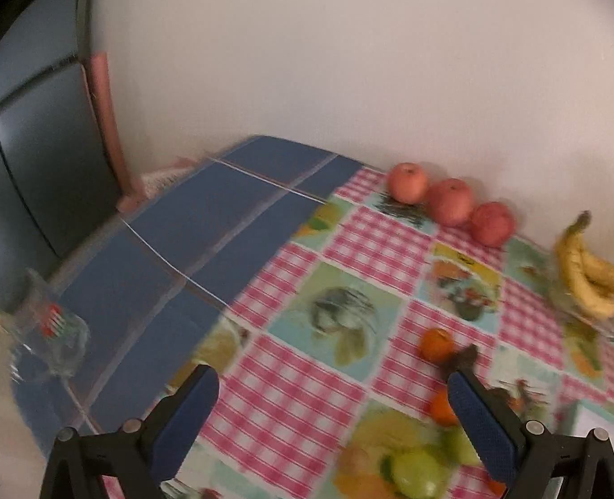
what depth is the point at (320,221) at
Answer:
about 39 cm
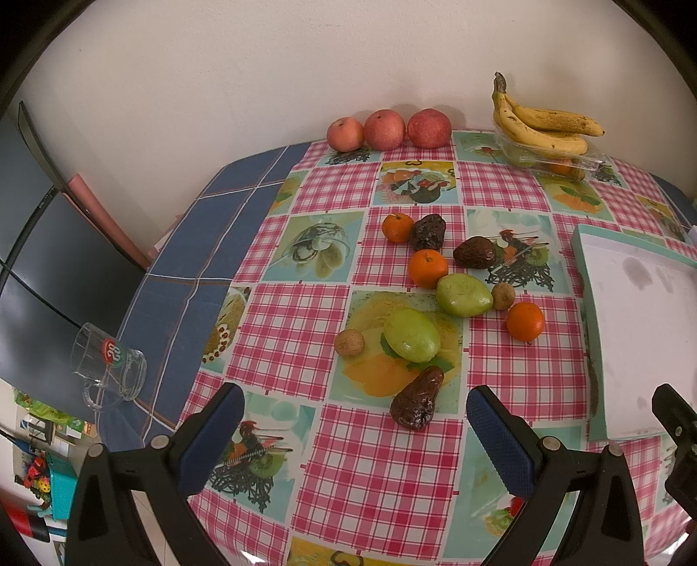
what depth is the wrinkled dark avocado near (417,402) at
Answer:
about 18 cm
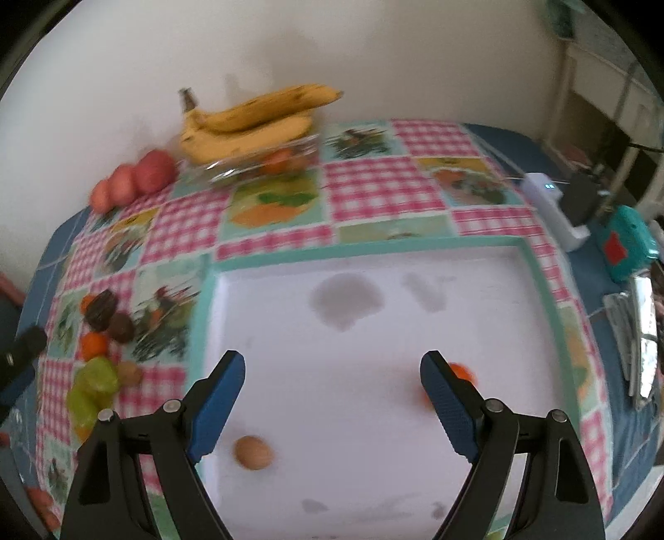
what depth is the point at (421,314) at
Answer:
about 19 cm
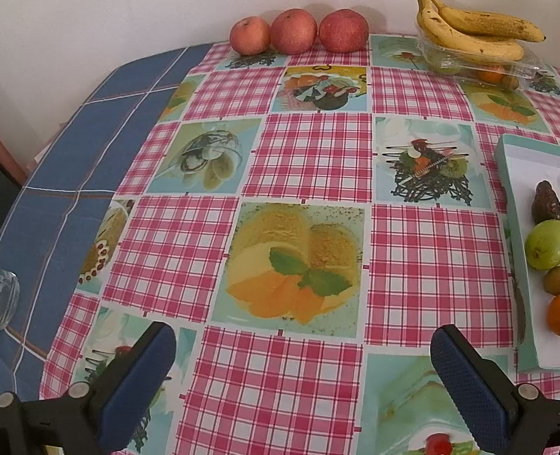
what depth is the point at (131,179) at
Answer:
about 35 cm
